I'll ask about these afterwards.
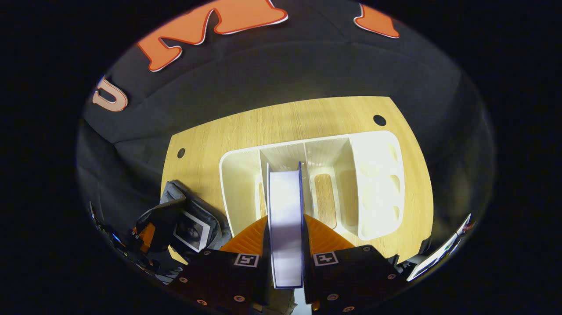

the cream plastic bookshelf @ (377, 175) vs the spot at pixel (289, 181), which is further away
The cream plastic bookshelf @ (377, 175).

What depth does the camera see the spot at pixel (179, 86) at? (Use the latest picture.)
~29.0cm.

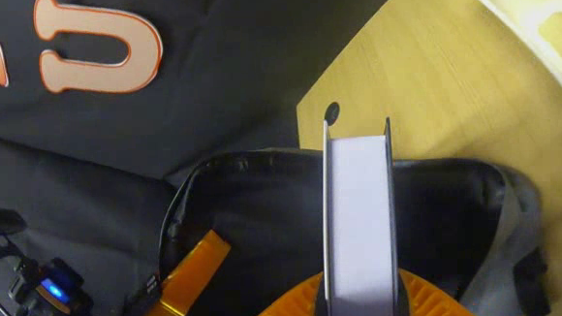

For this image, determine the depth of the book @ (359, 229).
~13.1cm.

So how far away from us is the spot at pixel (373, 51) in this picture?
~57.0cm.

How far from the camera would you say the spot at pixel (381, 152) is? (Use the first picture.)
~22.4cm.

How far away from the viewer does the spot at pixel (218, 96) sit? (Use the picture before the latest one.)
~40.8cm.

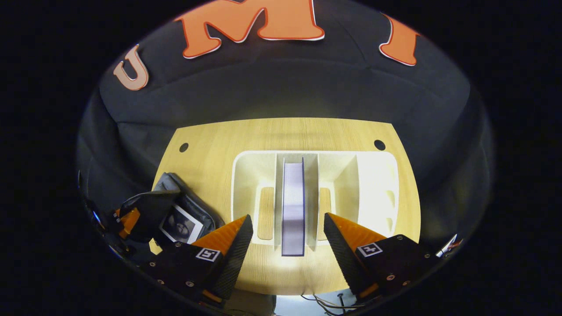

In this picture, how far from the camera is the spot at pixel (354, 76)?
~30.5cm.

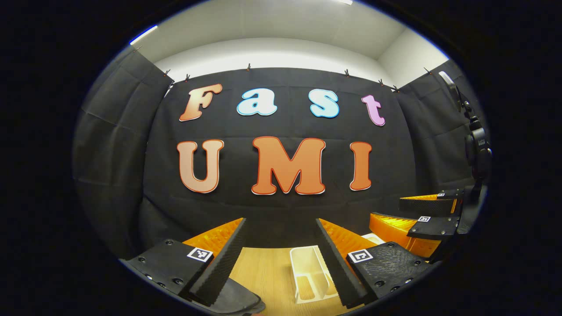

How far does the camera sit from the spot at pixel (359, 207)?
~73.1cm.

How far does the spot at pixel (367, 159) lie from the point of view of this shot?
~76.5cm.

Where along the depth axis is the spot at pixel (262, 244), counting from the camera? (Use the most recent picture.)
~68.8cm.

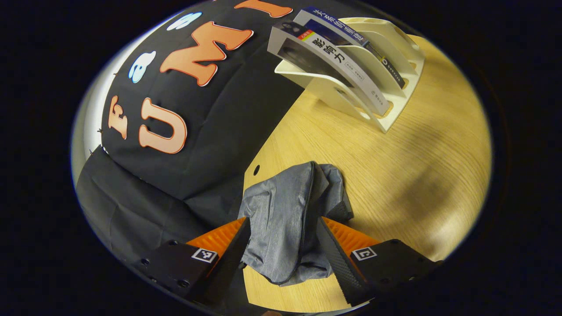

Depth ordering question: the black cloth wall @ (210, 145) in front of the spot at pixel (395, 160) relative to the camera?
No.

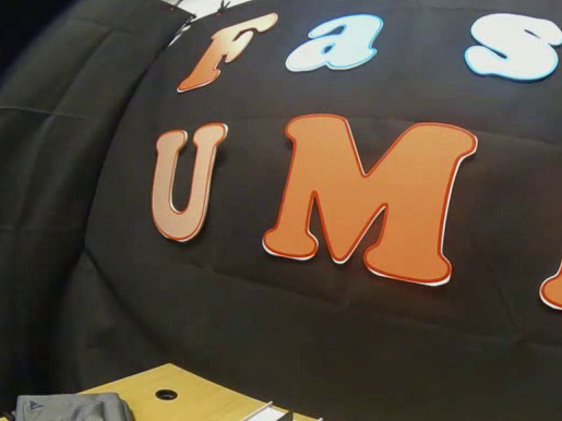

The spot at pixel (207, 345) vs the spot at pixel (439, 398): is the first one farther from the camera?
Yes.

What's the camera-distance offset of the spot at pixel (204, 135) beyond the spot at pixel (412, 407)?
~32.7cm.

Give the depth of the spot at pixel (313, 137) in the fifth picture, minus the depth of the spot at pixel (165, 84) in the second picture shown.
-28.3cm.

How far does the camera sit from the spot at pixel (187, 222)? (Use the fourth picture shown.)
~67.2cm.

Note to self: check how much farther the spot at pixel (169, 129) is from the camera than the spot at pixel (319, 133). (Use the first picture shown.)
~8.9cm.

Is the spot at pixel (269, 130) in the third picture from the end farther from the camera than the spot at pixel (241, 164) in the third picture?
Yes.

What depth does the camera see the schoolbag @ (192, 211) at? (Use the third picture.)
~36.7cm.

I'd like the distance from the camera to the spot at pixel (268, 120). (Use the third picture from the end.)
~75.8cm.

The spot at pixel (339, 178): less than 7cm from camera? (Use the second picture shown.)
No.

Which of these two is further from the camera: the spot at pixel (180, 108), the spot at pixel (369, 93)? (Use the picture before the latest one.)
The spot at pixel (180, 108).

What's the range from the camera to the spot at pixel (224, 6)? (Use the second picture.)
~51.6cm.

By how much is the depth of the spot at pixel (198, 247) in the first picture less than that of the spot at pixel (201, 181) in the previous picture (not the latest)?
44.8cm.

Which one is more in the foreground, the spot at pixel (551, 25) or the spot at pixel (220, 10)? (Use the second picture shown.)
The spot at pixel (551, 25).

